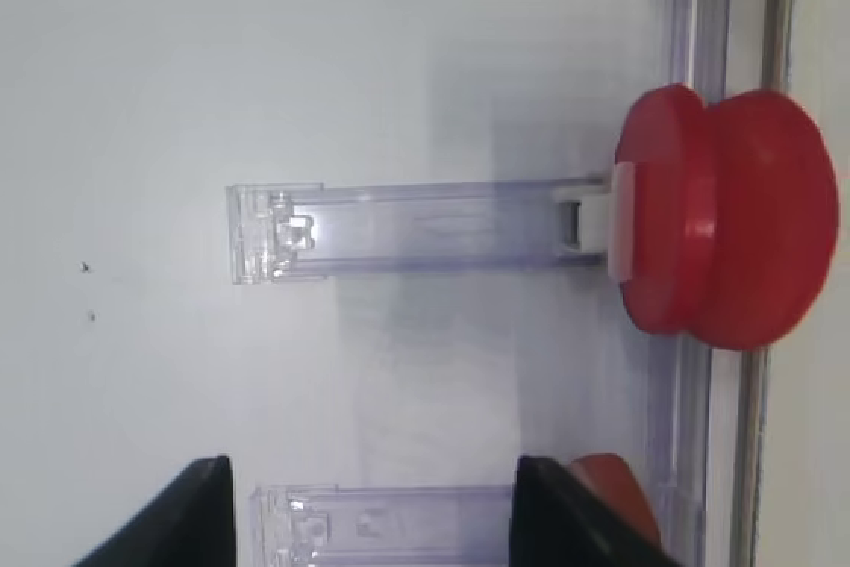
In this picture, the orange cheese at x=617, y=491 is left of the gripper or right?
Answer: Measured against the claw, the orange cheese at x=617, y=491 lies right.
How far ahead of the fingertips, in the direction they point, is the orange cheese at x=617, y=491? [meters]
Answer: The forward offset of the orange cheese at x=617, y=491 from the gripper's fingertips along the gripper's pointing direction is 0.101 m.
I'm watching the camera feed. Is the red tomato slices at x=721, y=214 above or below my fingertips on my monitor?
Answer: In the 2D image, the red tomato slices at x=721, y=214 is above the fingertips.
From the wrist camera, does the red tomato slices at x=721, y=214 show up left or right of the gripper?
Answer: To reach the red tomato slices at x=721, y=214, the hand has to go right.
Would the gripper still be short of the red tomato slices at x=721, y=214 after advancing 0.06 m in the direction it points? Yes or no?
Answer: Yes
